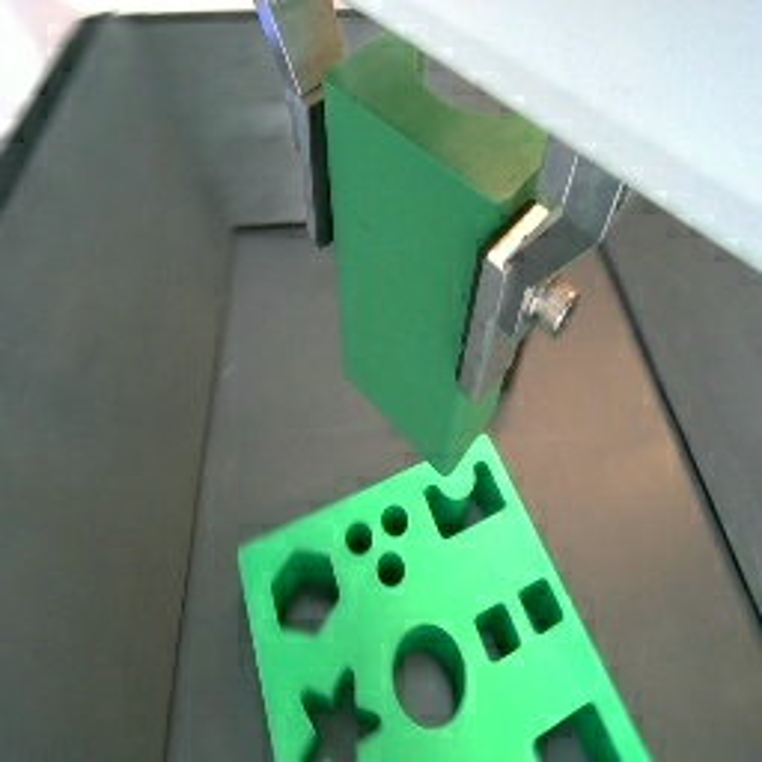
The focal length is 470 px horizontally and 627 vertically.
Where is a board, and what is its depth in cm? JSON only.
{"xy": [364, 632], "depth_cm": 34.2}
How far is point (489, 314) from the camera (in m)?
0.129
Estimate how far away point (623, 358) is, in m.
0.537
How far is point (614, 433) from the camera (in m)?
0.489
